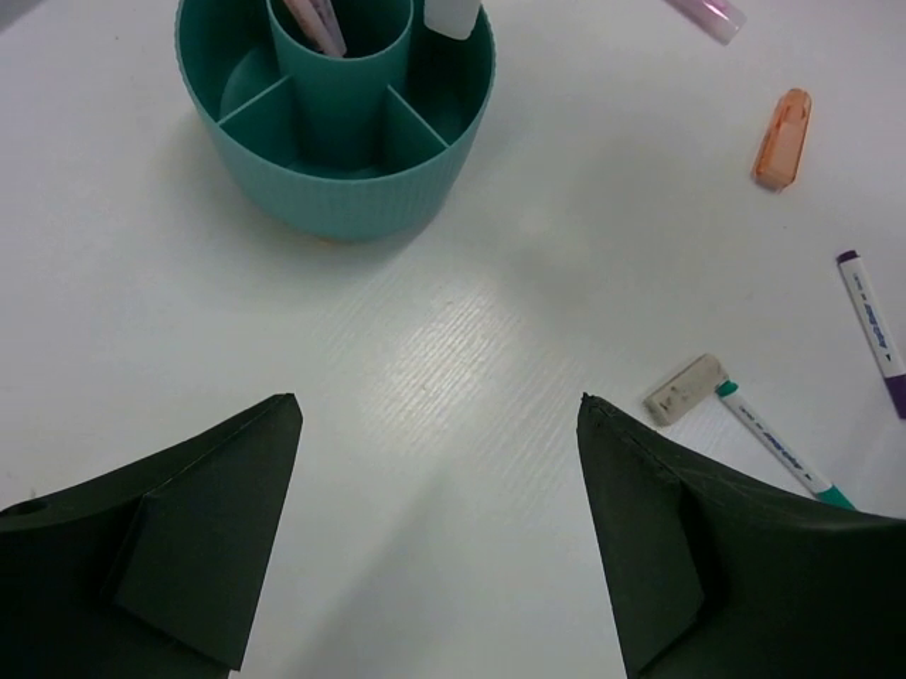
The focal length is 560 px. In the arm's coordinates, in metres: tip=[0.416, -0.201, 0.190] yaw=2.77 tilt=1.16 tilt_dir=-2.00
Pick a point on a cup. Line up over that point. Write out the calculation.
Cup: pixel (341, 128)
Going straight down, the gripper lands at: (408, 457)
Offset right in the picture ≈ -0.038 m
Offset up in the picture ≈ 0.157 m
Picture right, in the arm's axes = (cos(yaw), sin(yaw)) = (cos(2.77), sin(2.77)) = (-0.932, 0.363)
Picture up, in the arm's axes = (-sin(yaw), cos(yaw)) = (-0.363, -0.932)
Move = offset right × picture right + offset up × picture up = -0.038 × (-0.932, 0.363) + 0.157 × (-0.363, -0.932) = (-0.022, -0.160) m
Target = tip + move = (0.416, -0.201) + (-0.022, -0.160) = (0.394, -0.361) m
Length of the move = √((-0.022)² + (-0.160)²) = 0.162 m
Lined up already (within 0.02 m)? 0.162 ≥ 0.02, so no
